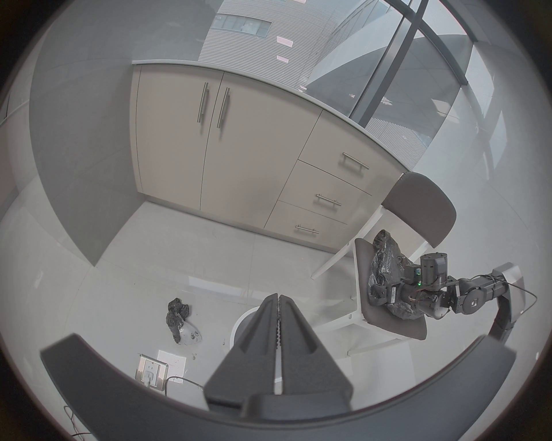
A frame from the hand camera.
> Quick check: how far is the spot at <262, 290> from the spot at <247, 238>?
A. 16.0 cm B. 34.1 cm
B
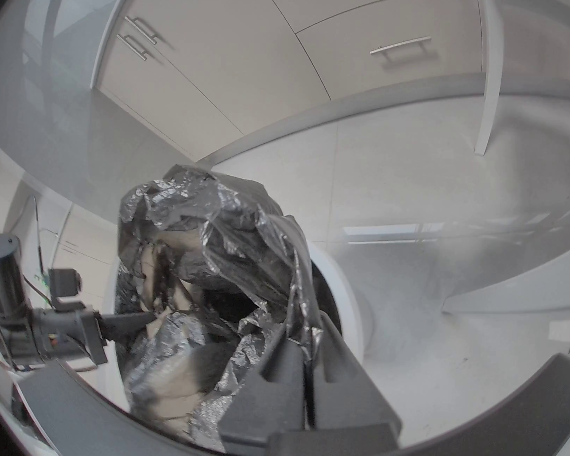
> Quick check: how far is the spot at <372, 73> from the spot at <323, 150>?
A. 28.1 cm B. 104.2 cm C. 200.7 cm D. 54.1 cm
A
